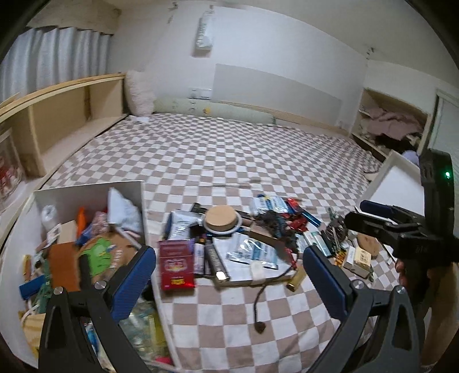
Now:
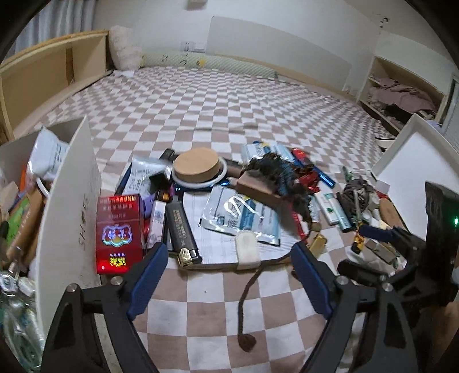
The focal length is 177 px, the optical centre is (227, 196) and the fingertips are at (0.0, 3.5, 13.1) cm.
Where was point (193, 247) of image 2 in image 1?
[224, 271]
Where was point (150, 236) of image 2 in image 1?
[195, 265]
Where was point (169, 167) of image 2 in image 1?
[199, 218]
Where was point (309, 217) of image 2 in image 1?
[296, 250]
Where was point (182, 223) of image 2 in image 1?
[216, 257]
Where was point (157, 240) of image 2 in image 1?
[200, 268]
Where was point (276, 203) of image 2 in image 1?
[274, 243]
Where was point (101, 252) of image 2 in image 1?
[165, 276]
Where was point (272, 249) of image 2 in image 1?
[273, 271]
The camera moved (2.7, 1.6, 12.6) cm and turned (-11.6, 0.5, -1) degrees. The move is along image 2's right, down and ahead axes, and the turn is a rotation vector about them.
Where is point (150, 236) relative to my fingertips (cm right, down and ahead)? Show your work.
Match in image 1: (195, 265)
Lens distortion: too large to triangulate
Estimated depth: about 18.2 cm
Right of the camera: about -8.7 cm
Down from the camera: about 4.5 cm
Offset = (right, down, depth) - fingertips = (-8.7, 4.5, 18.2) - (0.0, 3.5, 13.1) = (-8.7, 1.0, 5.1) cm
Between the fingers? no
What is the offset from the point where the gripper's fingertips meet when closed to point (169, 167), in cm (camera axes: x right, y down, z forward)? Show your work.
Match in image 1: (199, 218)
Lens distortion: too large to triangulate
Estimated depth: about 25.5 cm
Right of the camera: about -8.9 cm
Down from the camera: about -4.5 cm
Offset = (right, down, depth) - fingertips = (-8.9, -4.5, 25.5) - (0.0, 3.5, 13.1) = (-8.9, -8.0, 12.4) cm
Between the fingers? no
